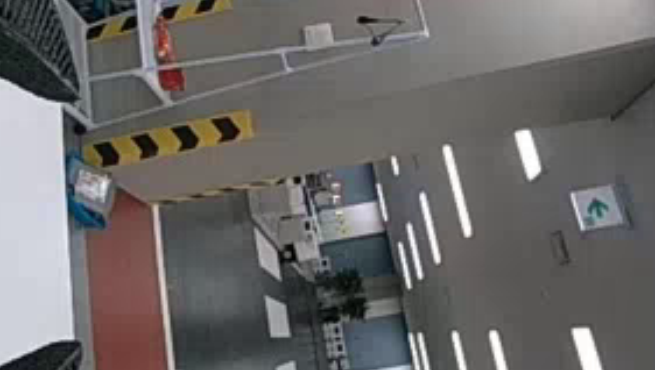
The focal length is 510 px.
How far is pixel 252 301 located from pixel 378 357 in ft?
23.032

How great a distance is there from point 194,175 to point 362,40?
1134mm

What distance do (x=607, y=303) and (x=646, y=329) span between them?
40.6 centimetres

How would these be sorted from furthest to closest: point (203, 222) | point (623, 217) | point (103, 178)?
point (203, 222), point (623, 217), point (103, 178)

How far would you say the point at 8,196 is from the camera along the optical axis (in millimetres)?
419

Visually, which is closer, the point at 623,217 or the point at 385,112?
the point at 385,112

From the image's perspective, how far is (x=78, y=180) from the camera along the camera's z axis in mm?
1995

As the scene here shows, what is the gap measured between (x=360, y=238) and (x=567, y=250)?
8668 millimetres

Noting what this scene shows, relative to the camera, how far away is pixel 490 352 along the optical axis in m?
6.442

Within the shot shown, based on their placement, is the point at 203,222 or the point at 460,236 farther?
the point at 460,236

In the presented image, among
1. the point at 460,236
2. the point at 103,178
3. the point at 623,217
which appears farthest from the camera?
the point at 460,236

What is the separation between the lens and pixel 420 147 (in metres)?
2.874

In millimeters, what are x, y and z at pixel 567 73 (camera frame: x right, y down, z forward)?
(1037, -483, 2348)

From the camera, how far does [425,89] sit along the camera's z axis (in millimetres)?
2224

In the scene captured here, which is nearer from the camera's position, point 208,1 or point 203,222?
point 208,1

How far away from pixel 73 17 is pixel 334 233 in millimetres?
10430

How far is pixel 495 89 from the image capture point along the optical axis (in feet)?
7.739

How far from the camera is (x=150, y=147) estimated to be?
225.6 cm

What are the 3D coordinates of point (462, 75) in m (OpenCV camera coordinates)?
(0.552, -0.451, 2.200)

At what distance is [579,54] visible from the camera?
7.225ft

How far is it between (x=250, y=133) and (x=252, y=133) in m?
0.012

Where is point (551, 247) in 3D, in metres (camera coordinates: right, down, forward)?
(1.730, 0.500, 4.099)

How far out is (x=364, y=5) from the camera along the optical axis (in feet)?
7.674
